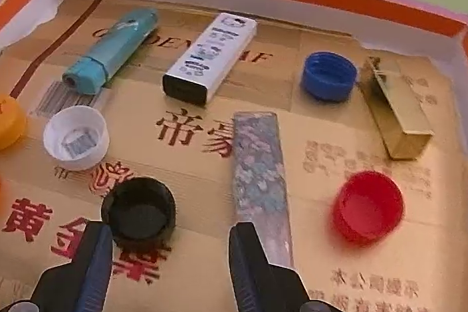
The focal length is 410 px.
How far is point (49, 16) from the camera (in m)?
0.285
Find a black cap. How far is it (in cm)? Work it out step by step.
Position in the image: (138, 211)
Edges: (138, 177), (138, 253)
Apparent span = 253 − 177 = 76 px
Real span ≈ 3.2 cm
Distance from the camera = focal length × real span / apparent span = 410 × 3.2 / 76 = 17.3 cm
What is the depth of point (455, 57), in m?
0.218
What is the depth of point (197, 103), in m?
0.209
